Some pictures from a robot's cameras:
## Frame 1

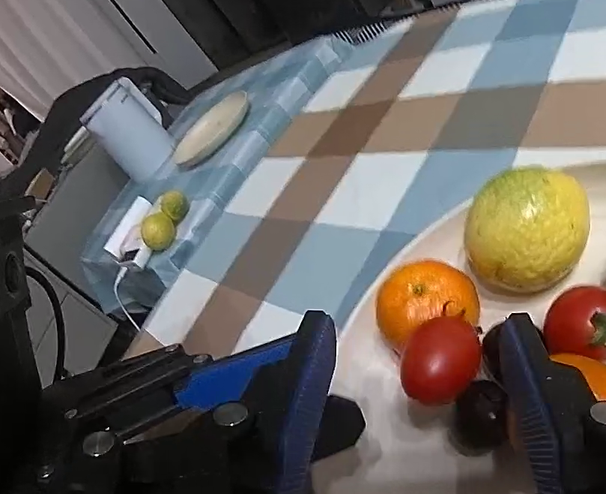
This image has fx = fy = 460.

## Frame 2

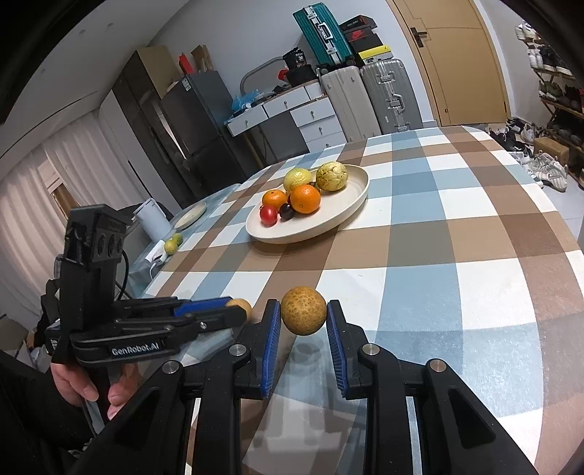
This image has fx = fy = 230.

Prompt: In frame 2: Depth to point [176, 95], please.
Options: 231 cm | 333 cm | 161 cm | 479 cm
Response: 161 cm

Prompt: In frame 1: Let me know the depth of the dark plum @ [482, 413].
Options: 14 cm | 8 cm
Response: 14 cm

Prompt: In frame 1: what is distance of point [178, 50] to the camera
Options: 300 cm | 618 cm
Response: 300 cm

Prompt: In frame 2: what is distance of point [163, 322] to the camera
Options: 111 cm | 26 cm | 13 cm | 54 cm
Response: 13 cm

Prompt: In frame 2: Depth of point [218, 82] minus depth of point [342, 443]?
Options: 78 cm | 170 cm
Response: 170 cm

